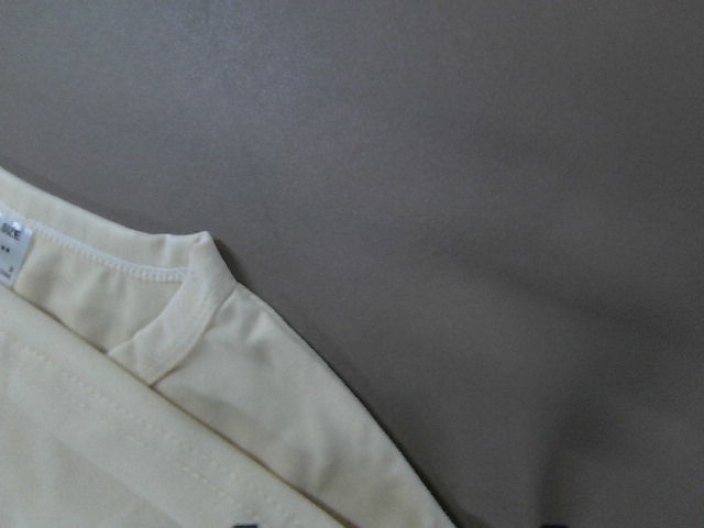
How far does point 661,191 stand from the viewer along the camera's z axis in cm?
14.2

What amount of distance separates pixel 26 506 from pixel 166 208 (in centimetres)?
12.3

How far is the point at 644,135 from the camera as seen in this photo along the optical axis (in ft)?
0.471

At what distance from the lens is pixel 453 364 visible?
0.154 metres

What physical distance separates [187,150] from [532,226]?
11.8 cm

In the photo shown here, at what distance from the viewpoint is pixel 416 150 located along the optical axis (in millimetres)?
159

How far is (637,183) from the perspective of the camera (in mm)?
144

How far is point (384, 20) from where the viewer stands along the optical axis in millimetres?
163

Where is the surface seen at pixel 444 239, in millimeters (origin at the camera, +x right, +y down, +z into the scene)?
(28, -7, 156)

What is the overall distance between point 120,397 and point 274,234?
3.13 inches

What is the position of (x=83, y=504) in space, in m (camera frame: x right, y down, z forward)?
(-0.096, 0.086, 0.181)

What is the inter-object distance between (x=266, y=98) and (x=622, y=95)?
0.110 m

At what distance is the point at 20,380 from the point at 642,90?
230mm

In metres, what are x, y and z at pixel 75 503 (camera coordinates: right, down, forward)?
(-0.100, 0.086, 0.182)

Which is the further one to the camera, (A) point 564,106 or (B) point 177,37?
(B) point 177,37

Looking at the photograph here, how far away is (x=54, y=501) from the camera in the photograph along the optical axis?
0.604ft

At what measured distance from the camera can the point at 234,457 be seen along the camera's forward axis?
16.3 cm

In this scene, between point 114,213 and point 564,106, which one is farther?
point 114,213

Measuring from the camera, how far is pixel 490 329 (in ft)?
0.497

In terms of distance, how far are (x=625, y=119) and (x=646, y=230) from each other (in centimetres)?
3.2

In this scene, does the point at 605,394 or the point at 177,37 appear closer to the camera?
the point at 605,394
